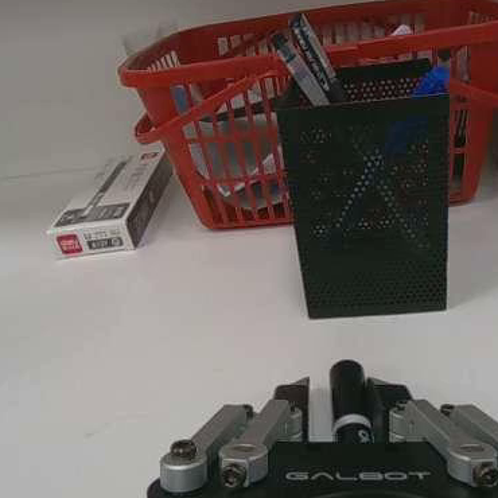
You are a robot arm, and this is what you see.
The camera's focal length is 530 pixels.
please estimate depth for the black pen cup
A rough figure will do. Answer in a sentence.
As far as I can tell, the black pen cup is 24 cm from the camera.
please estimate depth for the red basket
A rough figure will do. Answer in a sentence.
As far as I can tell, the red basket is 30 cm from the camera.
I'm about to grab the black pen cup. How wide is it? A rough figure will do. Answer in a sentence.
Measured across, the black pen cup comes to 7 cm.
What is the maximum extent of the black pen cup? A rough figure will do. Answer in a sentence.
The maximum extent of the black pen cup is roughly 13 cm.
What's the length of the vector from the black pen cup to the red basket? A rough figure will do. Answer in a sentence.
Taking depth into account, the black pen cup and the red basket are 14 cm apart.
